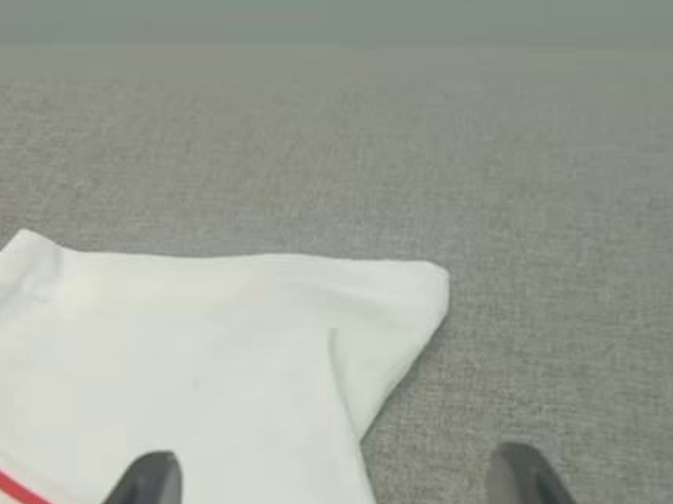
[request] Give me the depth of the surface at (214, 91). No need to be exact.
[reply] about 309 mm
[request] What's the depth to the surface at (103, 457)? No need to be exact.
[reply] about 165 mm
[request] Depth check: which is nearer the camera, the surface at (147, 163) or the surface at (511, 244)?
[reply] the surface at (511, 244)
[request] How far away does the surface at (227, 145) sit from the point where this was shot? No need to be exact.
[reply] about 275 mm
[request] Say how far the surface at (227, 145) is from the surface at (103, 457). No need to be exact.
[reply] about 137 mm
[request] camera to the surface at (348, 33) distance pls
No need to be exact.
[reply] about 650 mm
